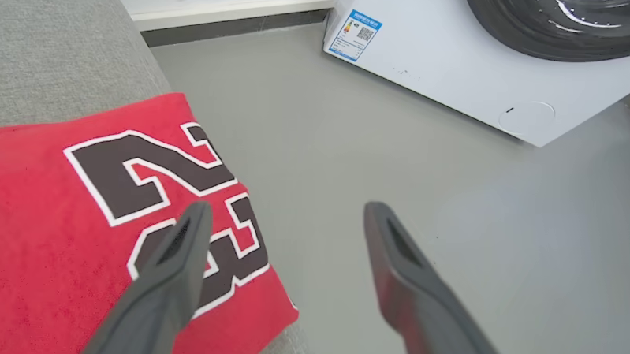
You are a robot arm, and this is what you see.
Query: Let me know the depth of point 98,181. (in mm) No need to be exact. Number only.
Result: 159
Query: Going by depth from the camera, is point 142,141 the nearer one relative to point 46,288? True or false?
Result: false
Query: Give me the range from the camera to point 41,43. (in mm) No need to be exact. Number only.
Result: 220
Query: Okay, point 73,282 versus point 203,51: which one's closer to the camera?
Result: point 73,282
